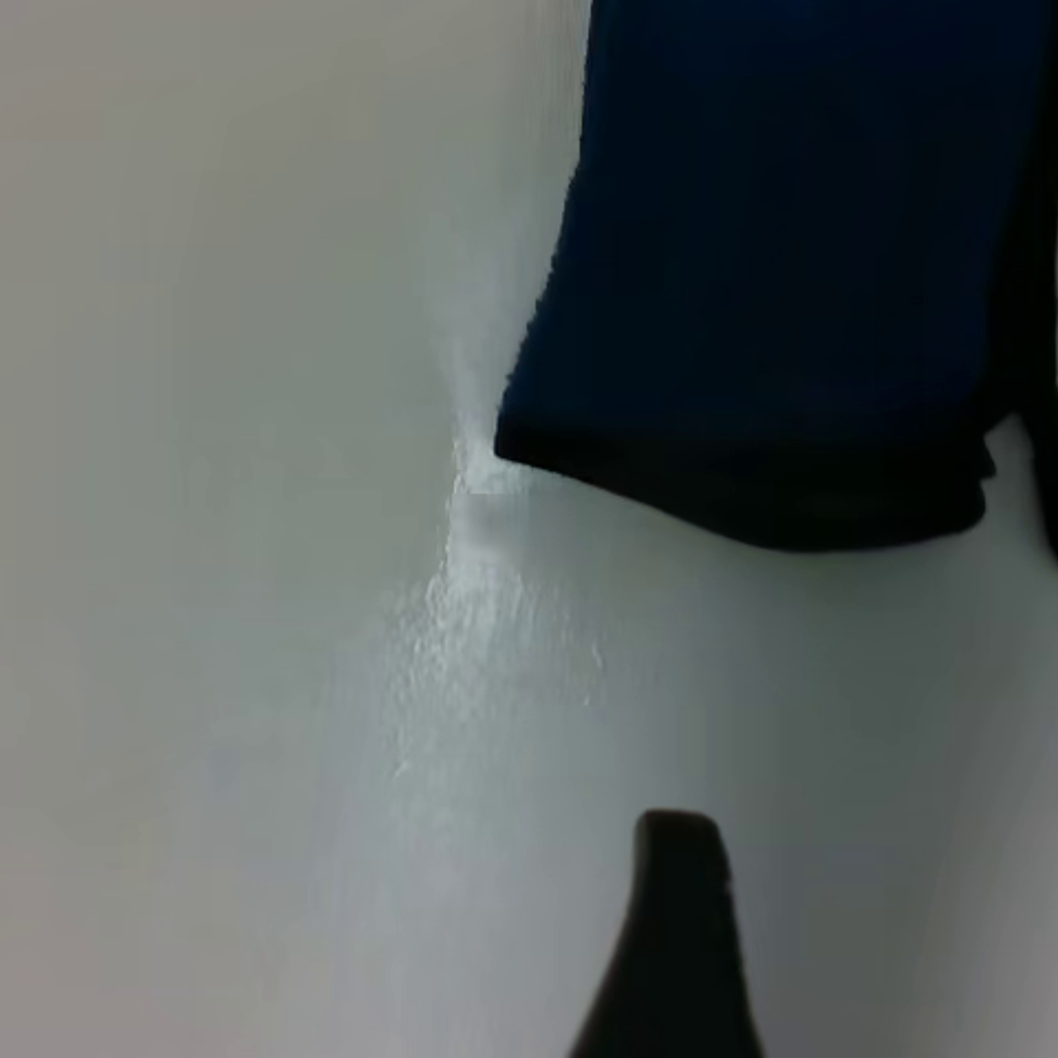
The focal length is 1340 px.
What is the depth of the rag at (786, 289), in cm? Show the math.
Physical size: about 10.8 cm
Edge pixels: (545, 289), (1056, 289)
Size in pixels = 1056 - 545 = 511 px
Distance = focal length * physical size / size in pixels = 1340 * 10.8 / 511 = 28.3 cm
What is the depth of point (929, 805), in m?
0.298
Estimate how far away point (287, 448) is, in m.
0.291
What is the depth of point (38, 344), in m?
0.290
